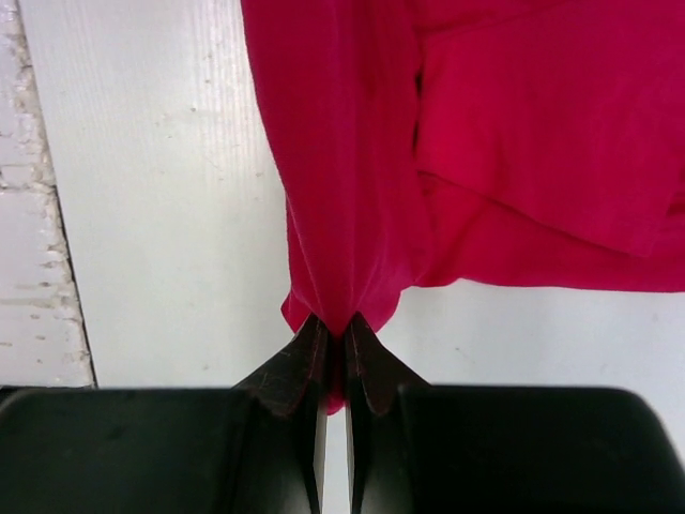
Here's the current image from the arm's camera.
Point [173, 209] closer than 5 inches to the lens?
no
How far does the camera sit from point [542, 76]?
9.9 inches
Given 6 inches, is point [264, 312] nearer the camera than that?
no
